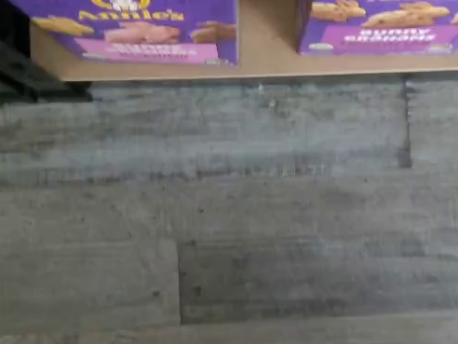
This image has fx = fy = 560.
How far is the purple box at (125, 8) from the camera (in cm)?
34.7
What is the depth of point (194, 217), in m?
0.565
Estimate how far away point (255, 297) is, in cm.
56.1
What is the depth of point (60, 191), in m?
0.567
